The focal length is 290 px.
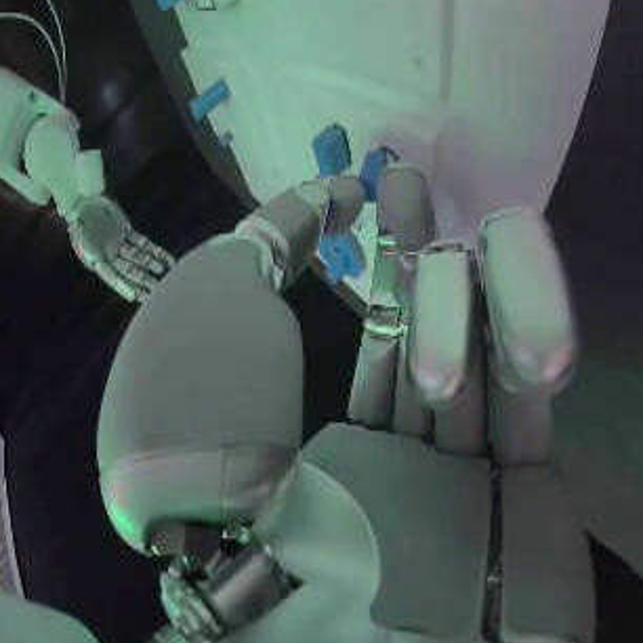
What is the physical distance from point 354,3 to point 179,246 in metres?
1.020

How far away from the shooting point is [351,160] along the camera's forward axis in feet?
0.505

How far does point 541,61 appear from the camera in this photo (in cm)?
5.4

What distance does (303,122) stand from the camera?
172 millimetres

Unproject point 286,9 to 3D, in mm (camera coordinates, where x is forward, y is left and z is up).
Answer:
(109, 21, 129)

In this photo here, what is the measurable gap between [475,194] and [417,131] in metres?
0.035

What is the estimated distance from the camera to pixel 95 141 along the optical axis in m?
0.748

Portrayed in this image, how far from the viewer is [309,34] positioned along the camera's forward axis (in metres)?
0.111

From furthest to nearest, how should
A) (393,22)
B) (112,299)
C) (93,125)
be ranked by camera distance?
(112,299)
(93,125)
(393,22)

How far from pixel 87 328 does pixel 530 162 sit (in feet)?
4.405

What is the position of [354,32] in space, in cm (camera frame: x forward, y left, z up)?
(9.3, -1.3, 9.8)

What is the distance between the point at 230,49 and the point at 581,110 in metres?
0.238

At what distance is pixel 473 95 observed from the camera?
8.0 cm

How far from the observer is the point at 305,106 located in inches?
6.21

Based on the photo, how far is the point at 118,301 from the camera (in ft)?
3.093

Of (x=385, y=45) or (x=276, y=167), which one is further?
(x=276, y=167)

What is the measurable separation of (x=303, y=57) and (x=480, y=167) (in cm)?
10.6

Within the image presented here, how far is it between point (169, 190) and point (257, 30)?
1.072 m

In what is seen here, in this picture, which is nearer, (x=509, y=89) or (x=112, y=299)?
(x=509, y=89)

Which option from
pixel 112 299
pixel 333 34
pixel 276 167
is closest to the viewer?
pixel 333 34

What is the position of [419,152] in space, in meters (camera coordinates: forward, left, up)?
(0.116, -0.045, 0.062)

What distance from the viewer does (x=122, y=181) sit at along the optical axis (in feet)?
2.961

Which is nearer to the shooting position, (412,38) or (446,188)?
(412,38)
